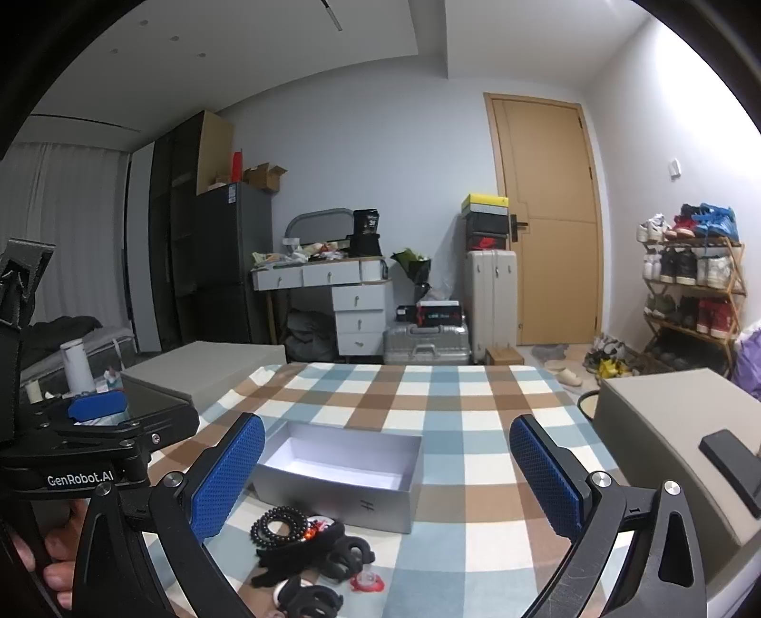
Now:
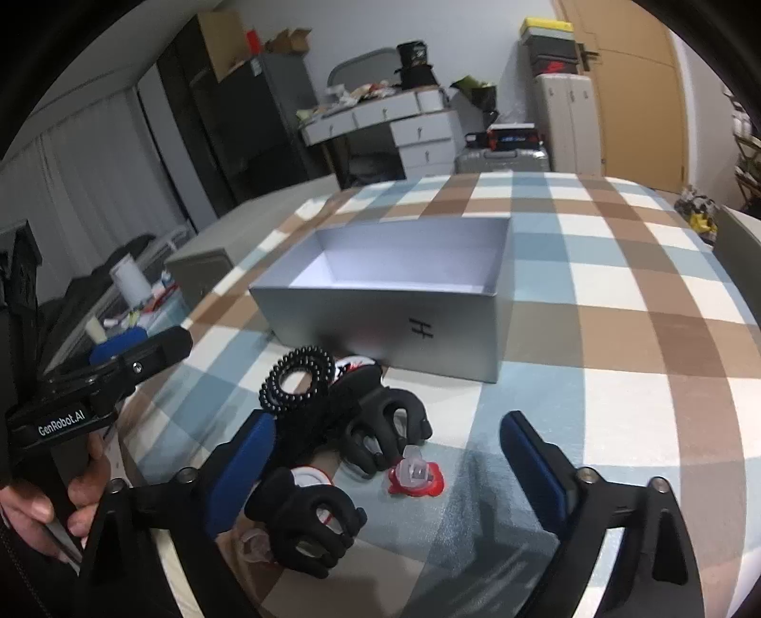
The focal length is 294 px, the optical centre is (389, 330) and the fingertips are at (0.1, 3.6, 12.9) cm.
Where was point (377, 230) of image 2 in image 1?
[332, 434]
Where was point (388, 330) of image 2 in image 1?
[343, 504]
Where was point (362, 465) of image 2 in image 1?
[334, 576]
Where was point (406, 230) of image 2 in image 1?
[353, 437]
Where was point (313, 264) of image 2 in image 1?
[282, 446]
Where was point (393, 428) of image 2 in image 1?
[352, 556]
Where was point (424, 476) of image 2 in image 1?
[373, 580]
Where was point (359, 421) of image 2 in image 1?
[334, 552]
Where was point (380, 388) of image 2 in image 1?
[344, 536]
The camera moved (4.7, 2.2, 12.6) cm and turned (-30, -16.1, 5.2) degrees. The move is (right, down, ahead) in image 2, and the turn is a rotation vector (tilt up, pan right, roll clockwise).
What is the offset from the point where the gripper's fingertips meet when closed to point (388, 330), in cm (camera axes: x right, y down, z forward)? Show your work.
In image 1: (343, 504)
Lens distortion: too large to triangulate
Depth ≈ 17.3 cm
Right of the camera = (x - centre x) * depth / focal length = (388 - 389) * 17.3 / 294 = -0.1 cm
Down from the camera = (y - centre y) * depth / focal length = (330 - 330) * 17.3 / 294 = 0.0 cm
From the fingertips = (right, down, depth) - fingertips = (-0.1, 0.0, 17.3) - (0.1, 3.6, 12.9) = (-0.2, -3.6, 4.4) cm
Would closing now pinch that exact spot? no
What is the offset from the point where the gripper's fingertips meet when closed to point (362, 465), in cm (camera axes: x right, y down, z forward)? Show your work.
In image 1: (334, 576)
Lens distortion: too large to triangulate
Depth ≈ 13.3 cm
Right of the camera ≈ -1.3 cm
Down from the camera ≈ 6.6 cm
From the fingertips = (right, down, depth) - fingertips = (-1.3, 6.6, 13.3) - (0.1, 3.6, 12.9) = (-1.4, 3.0, 0.4) cm
Would closing now pinch that exact spot? no
